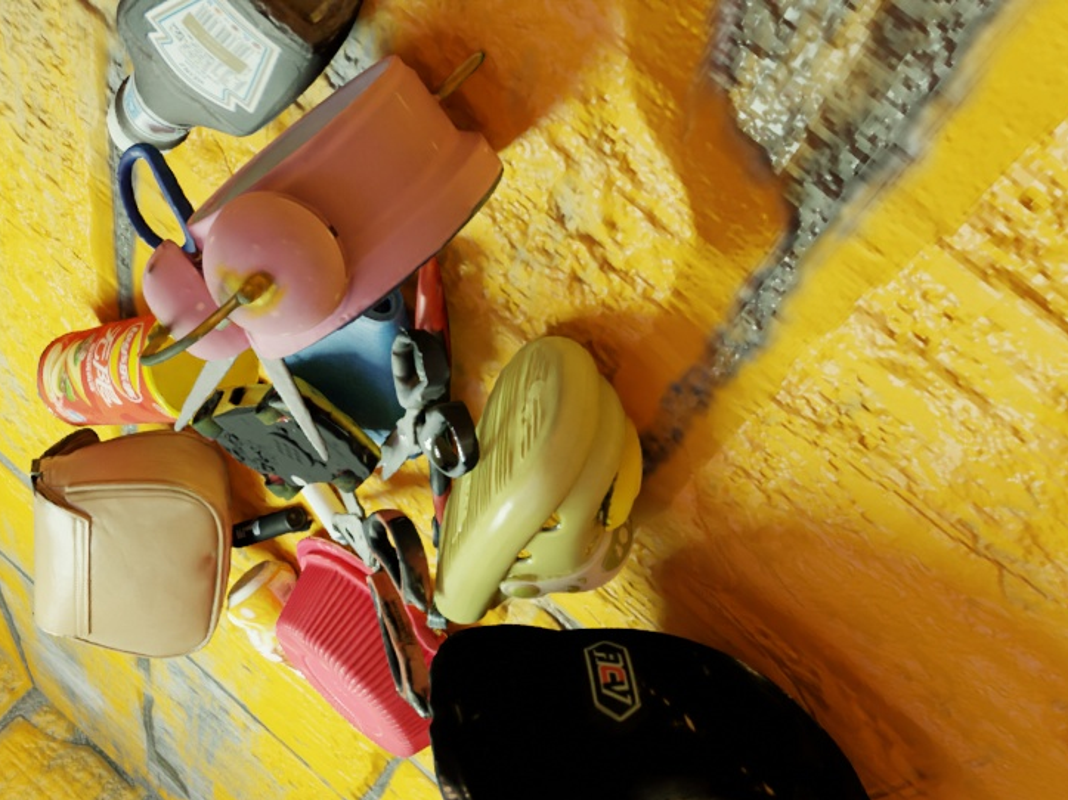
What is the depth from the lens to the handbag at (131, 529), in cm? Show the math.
Opposite edges: (140, 432), (141, 656)
True size parallel to the image plane ≈ 16.8 cm
Apparent size = √((141 - 140)² + (656 - 432)²) = 224 px
Focal length ≈ 1360 px
Depth = focal length · true size / apparent size = 1360 · 16.8 / 224 = 102.0 cm
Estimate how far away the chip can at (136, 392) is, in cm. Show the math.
Opposite edges: (36, 374), (258, 369)
True size parallel to the image plane ≈ 14.2 cm
Apparent size = √((258 - 36)² + (374 - 369)²) = 222 px
Depth = focal length · true size / apparent size = 1360 · 14.2 / 222 = 87.0 cm
